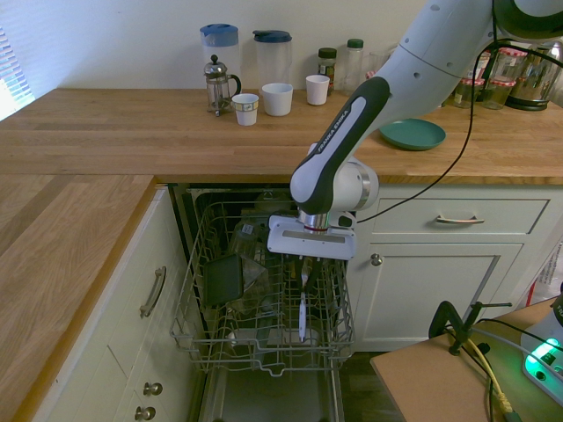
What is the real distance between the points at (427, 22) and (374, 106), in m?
0.13
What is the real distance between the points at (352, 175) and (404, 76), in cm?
18.5
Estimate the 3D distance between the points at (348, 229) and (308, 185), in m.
0.21
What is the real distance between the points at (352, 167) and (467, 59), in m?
0.24
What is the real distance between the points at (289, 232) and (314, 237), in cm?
5.6
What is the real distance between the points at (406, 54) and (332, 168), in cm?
20.0
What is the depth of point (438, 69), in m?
0.50
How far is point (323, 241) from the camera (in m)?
0.78
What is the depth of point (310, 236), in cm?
77.5
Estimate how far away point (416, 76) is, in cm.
51.3
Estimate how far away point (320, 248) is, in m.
0.78
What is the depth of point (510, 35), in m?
0.48
